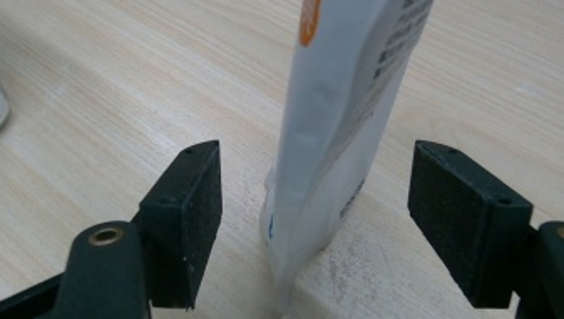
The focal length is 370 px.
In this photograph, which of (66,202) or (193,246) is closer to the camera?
(193,246)

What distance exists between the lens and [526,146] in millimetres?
198

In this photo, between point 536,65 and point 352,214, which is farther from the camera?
point 536,65

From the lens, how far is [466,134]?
0.647ft

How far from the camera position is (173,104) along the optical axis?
18.3cm

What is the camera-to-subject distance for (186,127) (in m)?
0.17

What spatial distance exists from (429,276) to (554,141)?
0.414 ft

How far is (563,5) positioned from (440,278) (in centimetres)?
31.0

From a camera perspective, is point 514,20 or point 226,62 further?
point 514,20

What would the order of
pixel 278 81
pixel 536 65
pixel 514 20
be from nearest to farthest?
pixel 278 81 → pixel 536 65 → pixel 514 20

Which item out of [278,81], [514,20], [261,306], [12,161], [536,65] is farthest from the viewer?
[514,20]

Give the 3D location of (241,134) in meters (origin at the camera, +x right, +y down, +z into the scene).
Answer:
(-0.019, -0.012, 0.177)

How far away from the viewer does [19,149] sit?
0.16 metres

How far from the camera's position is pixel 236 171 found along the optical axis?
0.16 meters

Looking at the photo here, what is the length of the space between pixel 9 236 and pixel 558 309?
0.534 feet

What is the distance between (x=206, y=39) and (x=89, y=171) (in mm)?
106

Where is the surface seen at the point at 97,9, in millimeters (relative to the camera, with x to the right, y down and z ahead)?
(-114, -94, 222)

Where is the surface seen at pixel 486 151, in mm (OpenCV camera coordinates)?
(109, -5, 192)

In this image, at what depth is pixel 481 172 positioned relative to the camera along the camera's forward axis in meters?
0.08

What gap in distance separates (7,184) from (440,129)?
0.20 meters

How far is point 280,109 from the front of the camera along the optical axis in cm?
19.1

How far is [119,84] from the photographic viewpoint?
0.19m

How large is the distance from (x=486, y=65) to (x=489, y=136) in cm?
6.8
